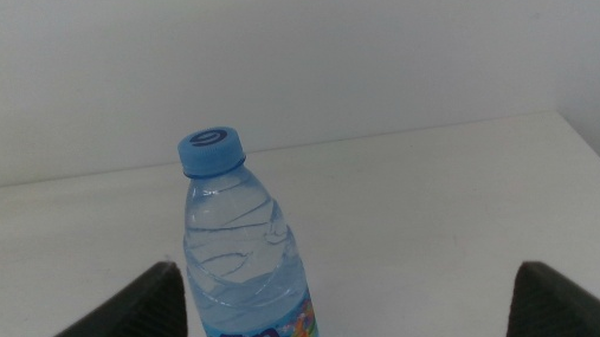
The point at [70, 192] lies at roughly 66.7 cm from the camera.
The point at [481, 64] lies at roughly 61.6 cm from the camera.
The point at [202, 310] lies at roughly 29.6 cm from the camera.
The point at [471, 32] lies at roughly 59.9 cm from the camera.
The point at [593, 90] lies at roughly 62.1 cm from the camera.
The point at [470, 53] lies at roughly 61.1 cm from the camera.
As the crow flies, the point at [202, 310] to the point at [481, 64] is 46.0 cm.
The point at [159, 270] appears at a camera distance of 11.1 cm.
